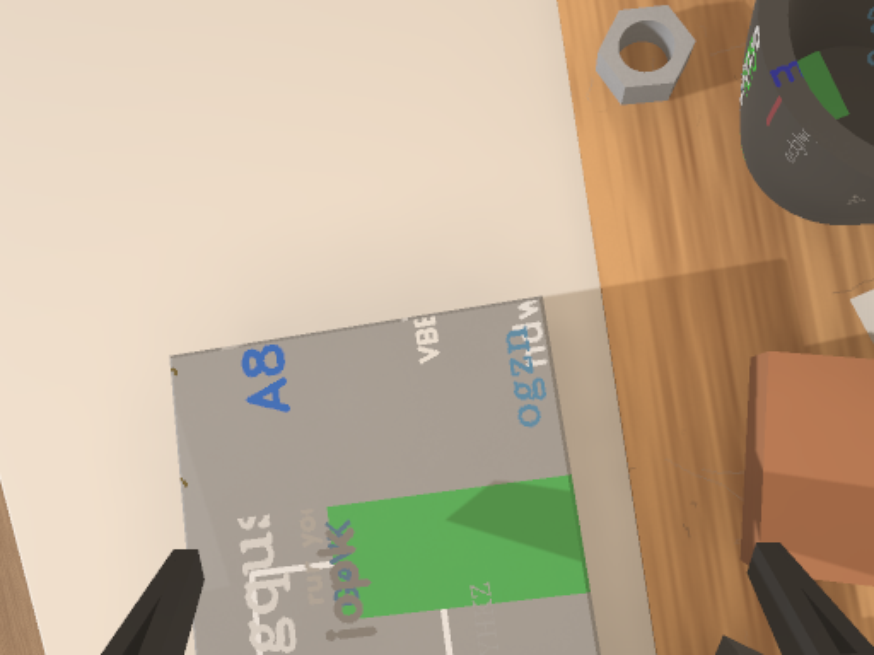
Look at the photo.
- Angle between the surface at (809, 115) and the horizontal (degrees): 0
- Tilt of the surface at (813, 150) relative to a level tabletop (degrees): 86
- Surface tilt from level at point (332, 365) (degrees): 0
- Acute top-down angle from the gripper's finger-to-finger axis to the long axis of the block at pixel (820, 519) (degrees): 84
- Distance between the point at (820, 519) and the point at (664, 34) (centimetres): 11.4
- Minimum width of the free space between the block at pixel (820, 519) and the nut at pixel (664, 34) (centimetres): 6.5
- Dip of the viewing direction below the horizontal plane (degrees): 79
